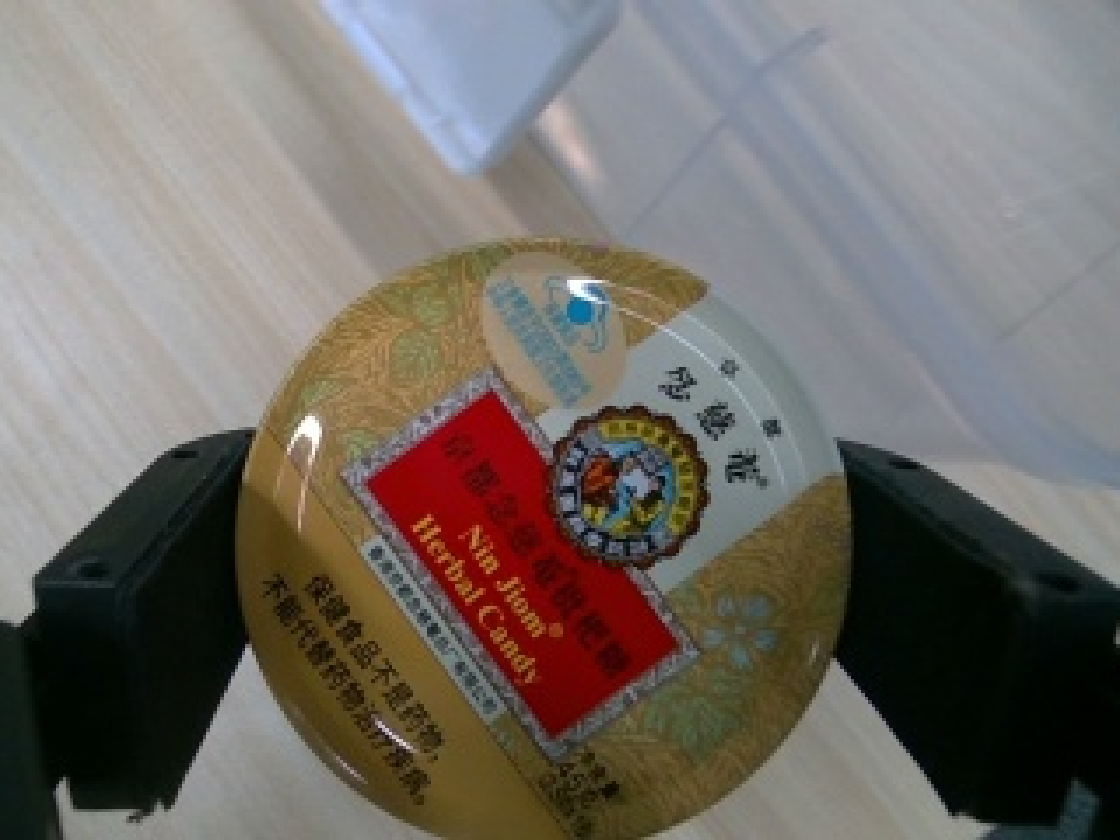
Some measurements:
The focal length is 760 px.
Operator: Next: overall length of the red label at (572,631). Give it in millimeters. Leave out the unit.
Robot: 31
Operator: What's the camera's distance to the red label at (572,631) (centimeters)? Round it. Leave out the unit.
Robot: 7
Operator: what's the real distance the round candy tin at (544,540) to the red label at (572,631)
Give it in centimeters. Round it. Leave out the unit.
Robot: 1
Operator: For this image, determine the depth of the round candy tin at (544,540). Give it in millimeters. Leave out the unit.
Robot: 73
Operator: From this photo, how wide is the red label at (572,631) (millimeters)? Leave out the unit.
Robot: 12
